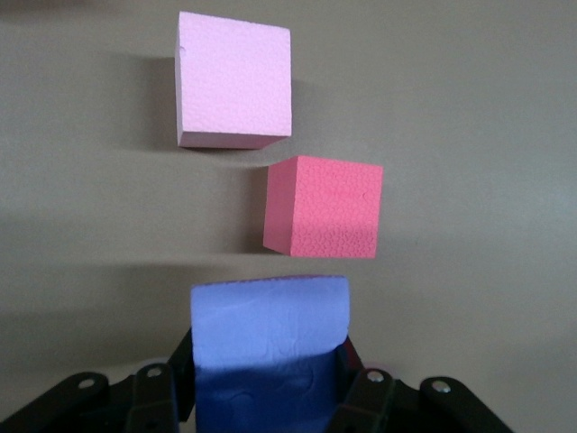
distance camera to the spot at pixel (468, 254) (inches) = 13.1
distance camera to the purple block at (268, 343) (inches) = 4.9
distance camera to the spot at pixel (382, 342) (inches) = 11.9
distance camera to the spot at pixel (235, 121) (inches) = 7.3
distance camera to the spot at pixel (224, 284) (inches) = 4.9
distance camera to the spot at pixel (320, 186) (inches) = 8.2
